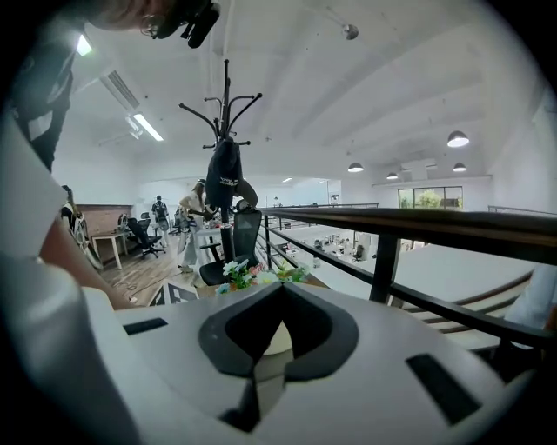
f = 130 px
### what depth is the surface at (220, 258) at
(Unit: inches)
57.6

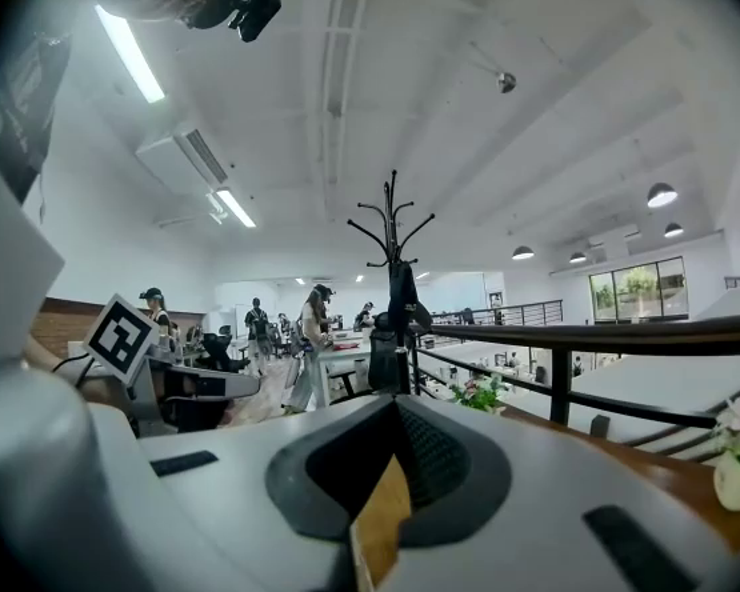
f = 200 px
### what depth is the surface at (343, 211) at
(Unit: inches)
167.8

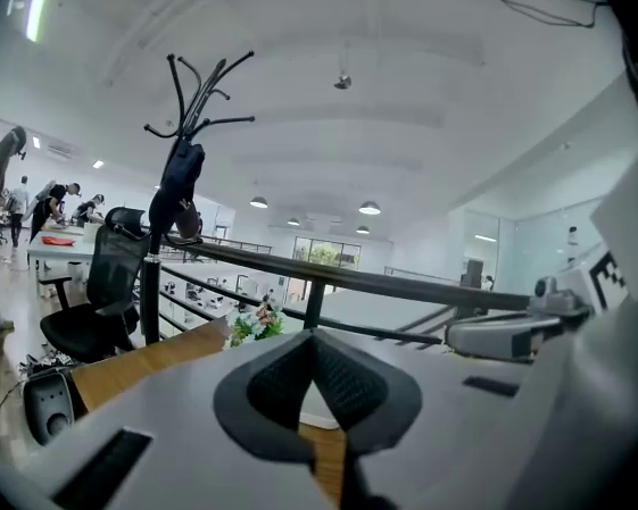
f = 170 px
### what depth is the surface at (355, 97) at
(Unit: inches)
83.2

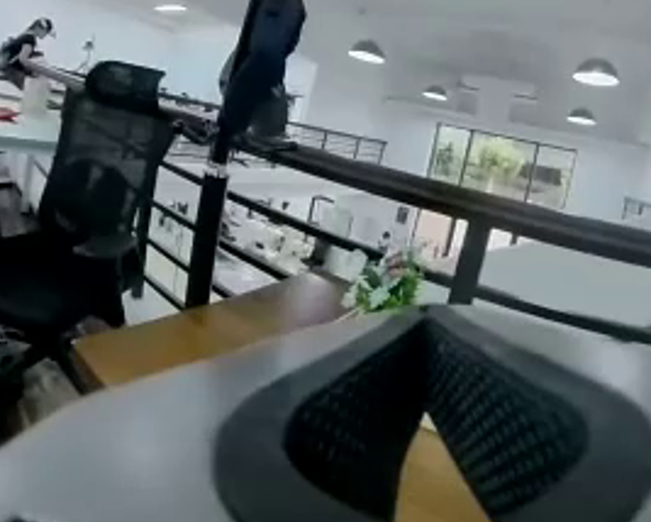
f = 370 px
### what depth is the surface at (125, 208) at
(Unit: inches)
51.5

